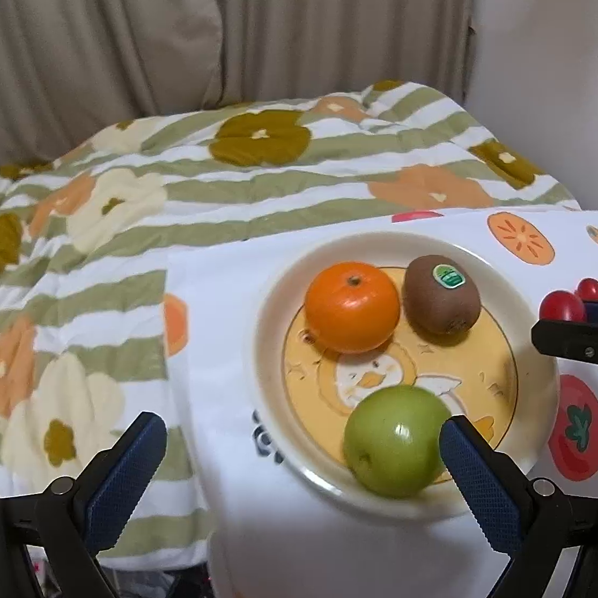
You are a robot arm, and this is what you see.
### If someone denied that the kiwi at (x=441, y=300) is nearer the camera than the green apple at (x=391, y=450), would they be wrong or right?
right

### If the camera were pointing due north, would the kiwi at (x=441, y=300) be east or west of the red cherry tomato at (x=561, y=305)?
west

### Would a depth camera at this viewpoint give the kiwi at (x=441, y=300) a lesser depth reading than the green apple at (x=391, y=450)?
no

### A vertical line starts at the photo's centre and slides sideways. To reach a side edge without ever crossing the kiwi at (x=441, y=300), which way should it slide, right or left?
left

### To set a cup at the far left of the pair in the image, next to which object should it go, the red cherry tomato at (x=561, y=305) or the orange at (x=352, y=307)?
the orange

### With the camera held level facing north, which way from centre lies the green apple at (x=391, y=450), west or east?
east

